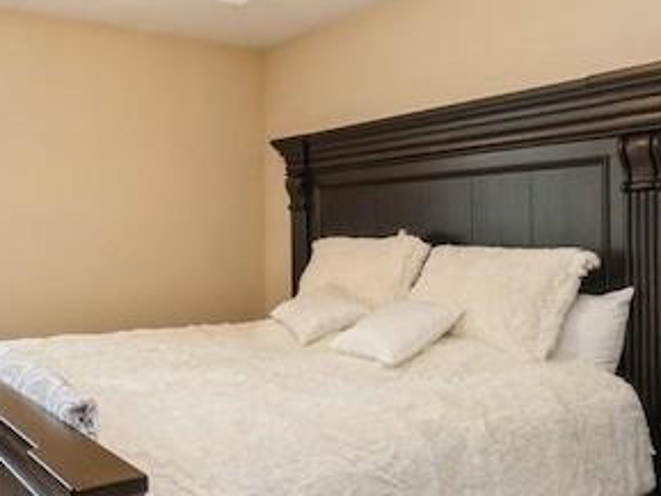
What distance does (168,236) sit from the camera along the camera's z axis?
417 cm

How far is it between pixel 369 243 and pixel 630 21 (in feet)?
4.54

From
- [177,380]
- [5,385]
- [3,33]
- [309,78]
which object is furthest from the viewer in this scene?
[309,78]

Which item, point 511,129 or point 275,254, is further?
point 275,254

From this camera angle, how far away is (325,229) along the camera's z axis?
4.05 metres

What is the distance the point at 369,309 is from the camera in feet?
10.6

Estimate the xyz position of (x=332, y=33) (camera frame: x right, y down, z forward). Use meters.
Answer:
(-0.02, -1.25, 4.19)

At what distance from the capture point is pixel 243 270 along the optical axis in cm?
456

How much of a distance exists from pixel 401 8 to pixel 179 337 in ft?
6.78

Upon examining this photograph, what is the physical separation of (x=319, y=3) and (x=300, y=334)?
1.85 metres

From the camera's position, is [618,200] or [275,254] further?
[275,254]

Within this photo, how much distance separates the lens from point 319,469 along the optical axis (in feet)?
5.45

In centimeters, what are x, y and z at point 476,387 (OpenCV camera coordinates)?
(44, 44, 234)

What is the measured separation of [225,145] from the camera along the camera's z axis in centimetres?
446

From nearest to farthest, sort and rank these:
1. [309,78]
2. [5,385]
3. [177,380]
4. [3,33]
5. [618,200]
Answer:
1. [5,385]
2. [177,380]
3. [618,200]
4. [3,33]
5. [309,78]

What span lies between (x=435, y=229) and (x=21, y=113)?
2235 mm

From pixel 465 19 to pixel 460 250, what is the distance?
1.13 metres

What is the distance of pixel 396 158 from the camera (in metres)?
3.66

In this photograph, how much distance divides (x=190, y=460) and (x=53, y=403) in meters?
0.37

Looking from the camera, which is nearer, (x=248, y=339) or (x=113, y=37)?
(x=248, y=339)

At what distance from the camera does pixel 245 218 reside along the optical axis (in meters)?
4.58

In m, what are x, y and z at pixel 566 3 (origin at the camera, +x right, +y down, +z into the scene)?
(0.93, -1.01, 3.22)

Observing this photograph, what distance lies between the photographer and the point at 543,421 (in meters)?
2.29
